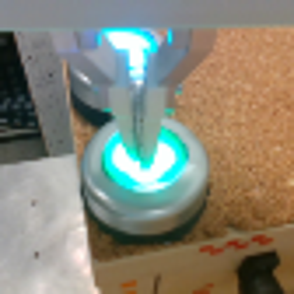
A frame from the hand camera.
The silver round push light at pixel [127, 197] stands 39 mm high.
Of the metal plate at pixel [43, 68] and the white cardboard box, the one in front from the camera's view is the white cardboard box.
